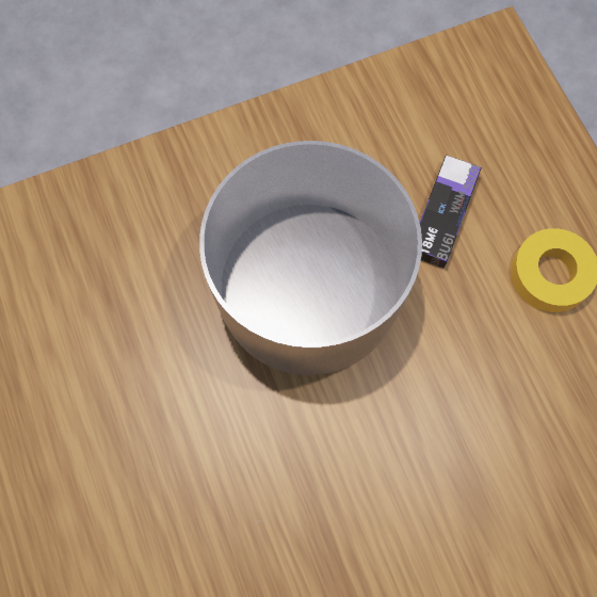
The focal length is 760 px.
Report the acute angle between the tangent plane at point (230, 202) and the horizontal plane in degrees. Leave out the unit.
89
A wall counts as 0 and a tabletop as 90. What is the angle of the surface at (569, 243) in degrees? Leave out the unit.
90
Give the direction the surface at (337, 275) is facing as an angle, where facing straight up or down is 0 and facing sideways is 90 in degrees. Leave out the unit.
0
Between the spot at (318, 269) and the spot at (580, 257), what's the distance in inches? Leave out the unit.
8.5
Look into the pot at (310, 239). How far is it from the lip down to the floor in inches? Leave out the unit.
3.9
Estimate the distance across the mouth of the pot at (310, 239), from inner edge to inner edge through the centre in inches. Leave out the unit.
6.0
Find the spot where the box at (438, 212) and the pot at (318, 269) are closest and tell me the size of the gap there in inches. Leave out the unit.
0.4
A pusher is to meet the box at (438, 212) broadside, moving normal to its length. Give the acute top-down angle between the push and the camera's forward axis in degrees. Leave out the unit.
68
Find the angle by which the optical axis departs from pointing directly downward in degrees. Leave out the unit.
18
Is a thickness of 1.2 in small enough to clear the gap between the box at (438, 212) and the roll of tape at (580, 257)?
Yes
